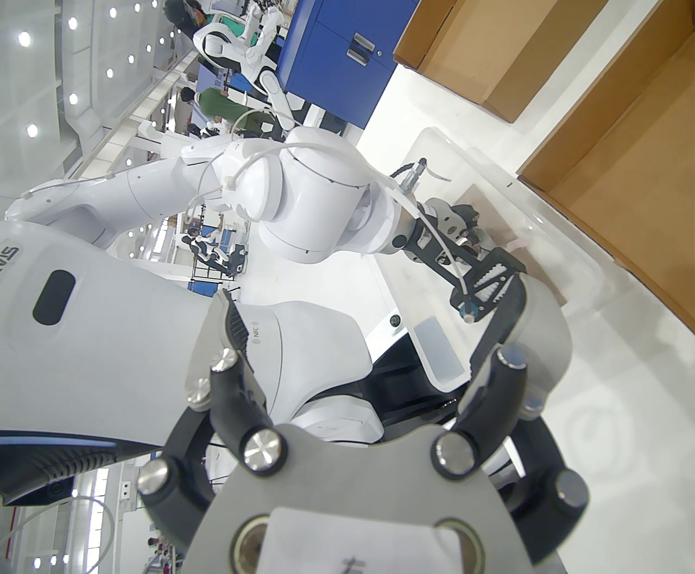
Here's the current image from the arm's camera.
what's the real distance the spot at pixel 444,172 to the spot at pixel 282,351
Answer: 0.398 metres.
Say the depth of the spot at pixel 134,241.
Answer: 4.116 metres.
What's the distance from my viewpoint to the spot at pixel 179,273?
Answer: 4.245 metres.
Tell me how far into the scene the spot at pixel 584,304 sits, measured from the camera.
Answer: 0.263 metres.
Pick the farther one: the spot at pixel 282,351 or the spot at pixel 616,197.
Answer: The spot at pixel 282,351.
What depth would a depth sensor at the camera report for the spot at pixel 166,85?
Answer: 5.010 metres.
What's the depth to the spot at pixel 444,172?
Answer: 0.438 metres.
